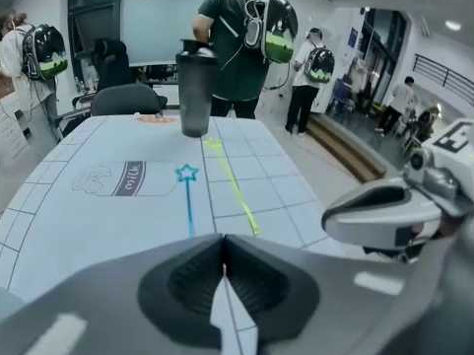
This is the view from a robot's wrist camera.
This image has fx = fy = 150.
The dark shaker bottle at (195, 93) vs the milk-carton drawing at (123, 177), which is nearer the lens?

The milk-carton drawing is nearer.

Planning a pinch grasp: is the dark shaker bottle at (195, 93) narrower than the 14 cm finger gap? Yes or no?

Yes

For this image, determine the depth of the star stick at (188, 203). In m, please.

About 0.214 m.

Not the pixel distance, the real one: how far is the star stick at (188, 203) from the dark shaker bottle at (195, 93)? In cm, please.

Around 22.3 cm, point to point.

